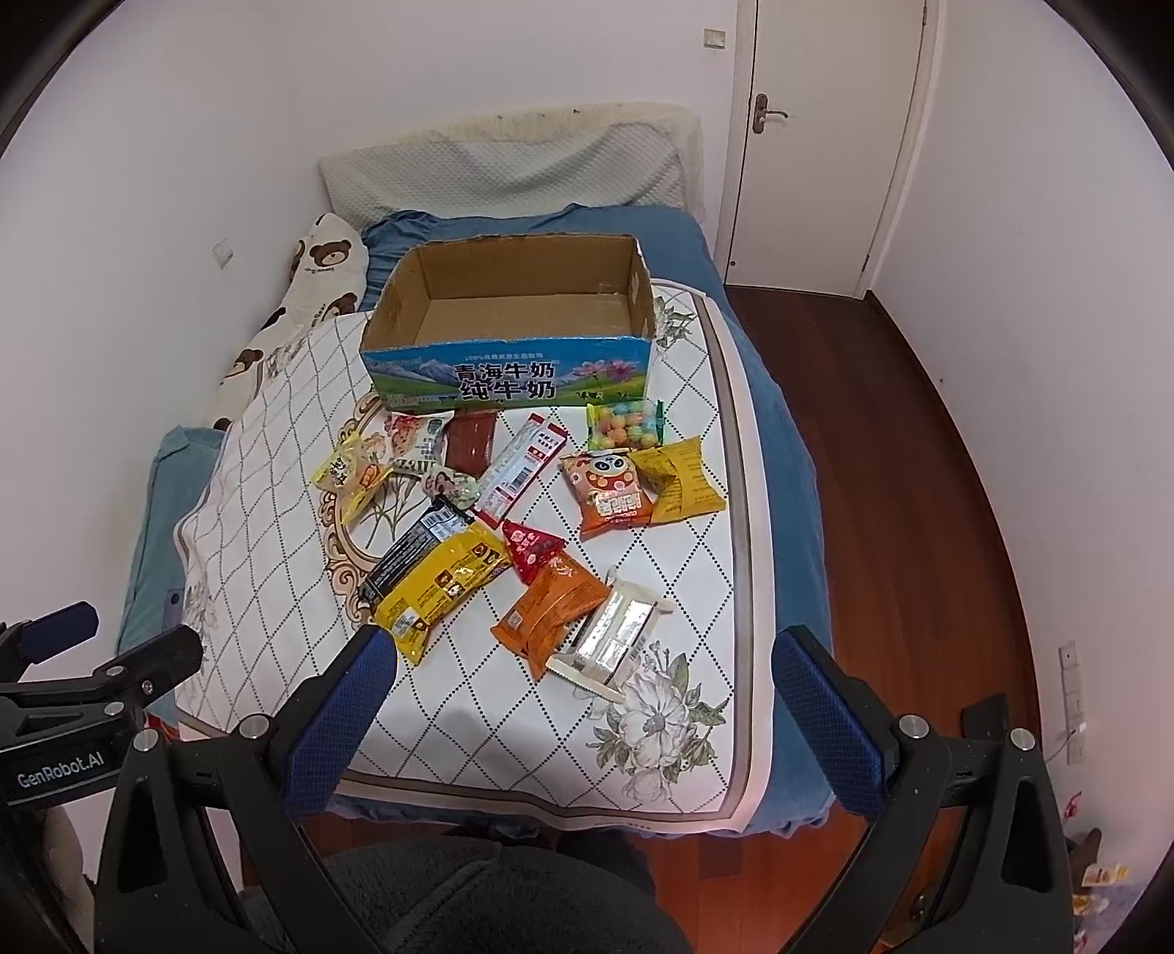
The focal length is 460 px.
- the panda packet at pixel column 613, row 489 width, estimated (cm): 6.2
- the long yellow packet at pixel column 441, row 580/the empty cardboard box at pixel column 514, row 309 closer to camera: long yellow packet
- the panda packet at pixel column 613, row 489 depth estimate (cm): 42.7
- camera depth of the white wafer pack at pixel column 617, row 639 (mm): 365
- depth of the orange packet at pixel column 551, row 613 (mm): 379
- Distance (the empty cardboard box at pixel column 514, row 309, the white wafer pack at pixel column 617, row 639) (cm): 47.8
